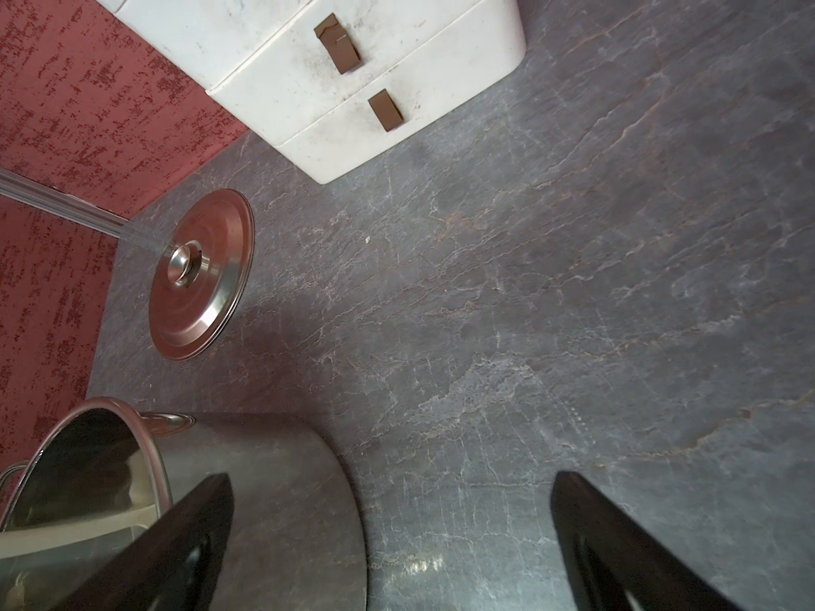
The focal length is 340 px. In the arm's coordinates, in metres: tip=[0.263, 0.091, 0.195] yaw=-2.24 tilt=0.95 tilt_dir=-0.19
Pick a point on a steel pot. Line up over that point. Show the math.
Steel pot: pixel (296, 546)
Going straight down, the gripper lands at: (529, 457)
Error right in the picture ~ -0.137 m
Error up in the picture ~ -0.052 m
Picture right, in the arm's axes = (cos(yaw), sin(yaw)) = (cos(-2.24), sin(-2.24)) = (-0.620, -0.784)
Picture up, in the arm's axes = (-sin(yaw), cos(yaw)) = (0.784, -0.620)
Move = error right * picture right + error up * picture up = -0.137 * (-0.620, -0.784) + (-0.052) * (0.784, -0.620) = (0.044, 0.140) m
New position = tip + move = (0.263, 0.091) + (0.044, 0.140) = (0.307, 0.231) m
Length of the move = sqrt(0.044**2 + 0.140**2) = 0.147 m
Lined up already (within 0.02 m)? 0.147 >= 0.02, so no
